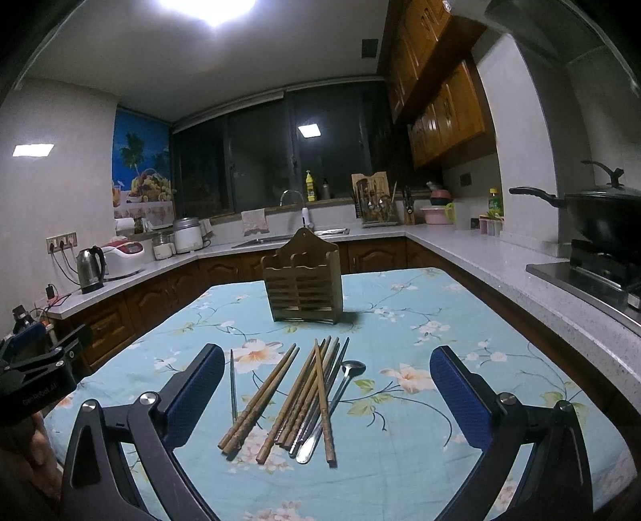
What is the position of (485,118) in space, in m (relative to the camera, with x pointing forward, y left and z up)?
(0.696, -0.650, 0.640)

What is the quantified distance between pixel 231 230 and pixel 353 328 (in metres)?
1.98

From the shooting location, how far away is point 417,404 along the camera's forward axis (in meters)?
0.24

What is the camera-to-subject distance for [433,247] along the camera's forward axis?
2.930 ft

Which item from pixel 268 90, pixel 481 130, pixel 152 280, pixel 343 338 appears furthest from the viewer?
pixel 268 90

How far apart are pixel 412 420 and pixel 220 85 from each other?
2561 mm

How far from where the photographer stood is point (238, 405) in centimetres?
26.6

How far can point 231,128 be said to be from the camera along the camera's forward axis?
205.7 cm

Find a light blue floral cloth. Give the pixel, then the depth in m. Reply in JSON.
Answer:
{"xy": [401, 305], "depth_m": 0.518}

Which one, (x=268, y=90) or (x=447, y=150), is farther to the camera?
(x=268, y=90)

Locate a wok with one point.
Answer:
(601, 217)

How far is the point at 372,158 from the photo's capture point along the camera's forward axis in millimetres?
1971

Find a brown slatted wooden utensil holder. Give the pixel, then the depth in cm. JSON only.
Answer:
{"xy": [305, 279], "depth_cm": 47.4}

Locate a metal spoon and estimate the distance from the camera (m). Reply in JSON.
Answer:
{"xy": [341, 391], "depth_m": 0.285}

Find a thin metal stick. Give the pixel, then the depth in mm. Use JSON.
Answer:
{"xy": [232, 387], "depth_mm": 304}

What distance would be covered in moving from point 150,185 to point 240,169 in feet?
3.08

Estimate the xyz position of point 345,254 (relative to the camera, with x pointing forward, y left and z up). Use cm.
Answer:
(150.8, -12.2, 12.7)

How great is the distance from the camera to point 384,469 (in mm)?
163

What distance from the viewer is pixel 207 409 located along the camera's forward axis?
0.837 feet

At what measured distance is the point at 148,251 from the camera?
1677 millimetres

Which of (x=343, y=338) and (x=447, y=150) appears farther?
(x=447, y=150)

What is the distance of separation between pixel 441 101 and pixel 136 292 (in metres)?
1.96
